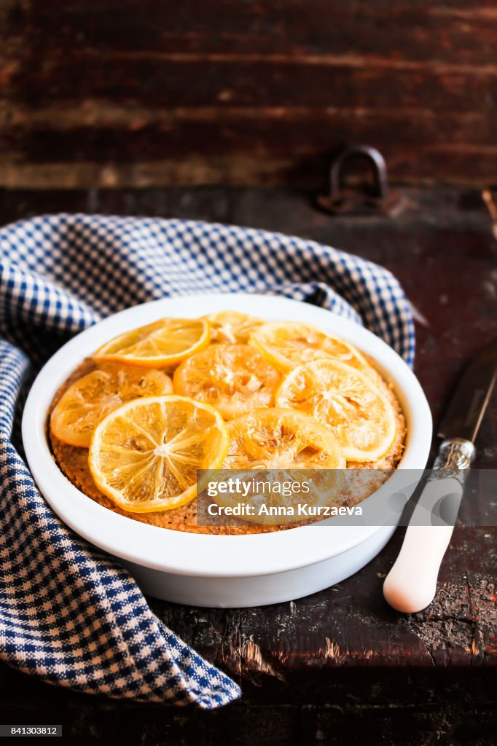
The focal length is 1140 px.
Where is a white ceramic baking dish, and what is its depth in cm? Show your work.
Location: (208, 553)
Edges: (28, 460), (407, 481)
Size in pixels = sqrt((407 - 28)**2 + (481 - 460)**2) = 380 px
Actual size ~ 16.1 cm
Depth = focal length * actual size / size in pixels = 1140 * 16.1 / 380 = 48.3 cm
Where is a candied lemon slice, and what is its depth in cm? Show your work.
Location: (155, 452)
Edges: (94, 480), (222, 421)
Size in pixels = sqrt((222 - 94)**2 + (480 - 421)**2) = 141 px
Actual size ~ 6.1 cm
Depth = focal length * actual size / size in pixels = 1140 * 6.1 / 141 = 49.3 cm
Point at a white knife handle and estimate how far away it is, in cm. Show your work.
Location: (429, 531)
Edges: (401, 610), (460, 438)
Size in pixels = sqrt((460 - 401)**2 + (610 - 438)**2) = 182 px
Actual size ~ 7.9 cm
Depth = focal length * actual size / size in pixels = 1140 * 7.9 / 182 = 49.5 cm
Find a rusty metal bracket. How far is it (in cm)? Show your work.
Location: (367, 191)
Edges: (330, 179), (402, 197)
Size in pixels = sqrt((402 - 330)**2 + (197 - 179)**2) = 74 px
Actual size ~ 5.1 cm
Depth = focal length * actual size / size in pixels = 1140 * 5.1 / 74 = 78.6 cm
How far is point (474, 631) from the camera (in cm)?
48.5
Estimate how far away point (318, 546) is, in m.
0.47
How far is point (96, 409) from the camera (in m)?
0.52
